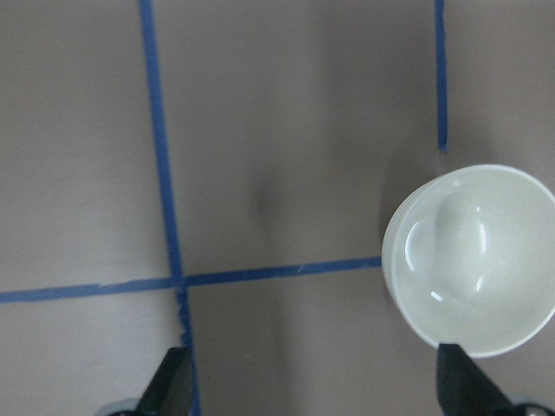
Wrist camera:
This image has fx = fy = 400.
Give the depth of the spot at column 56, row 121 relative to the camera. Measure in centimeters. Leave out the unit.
31.2
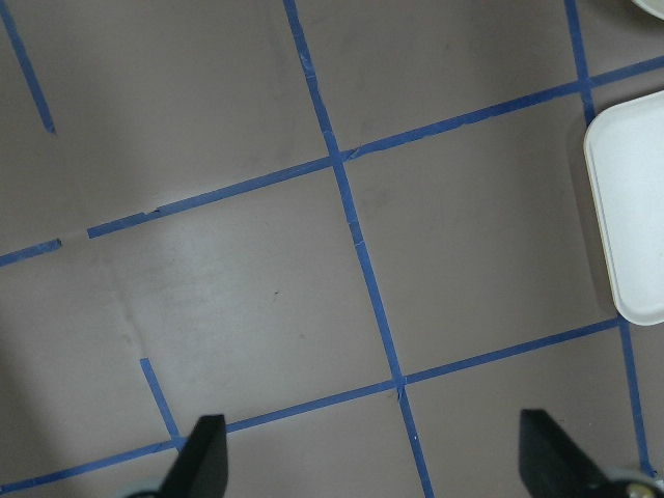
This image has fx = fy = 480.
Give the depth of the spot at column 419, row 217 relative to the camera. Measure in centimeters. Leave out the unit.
46.4
